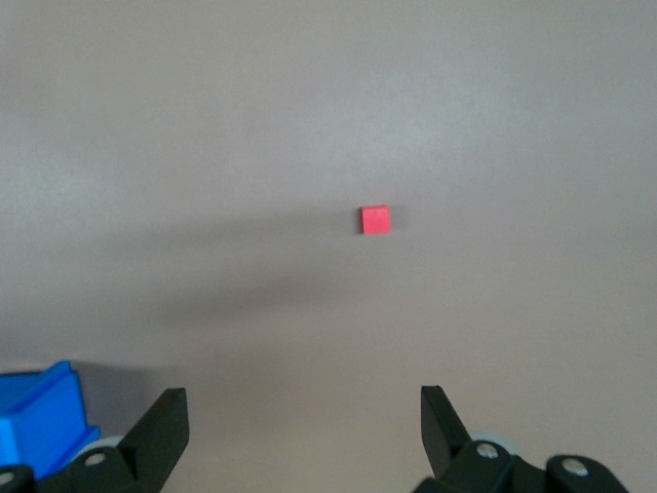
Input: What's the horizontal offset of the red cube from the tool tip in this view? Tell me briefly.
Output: Should be 7.6 cm right.
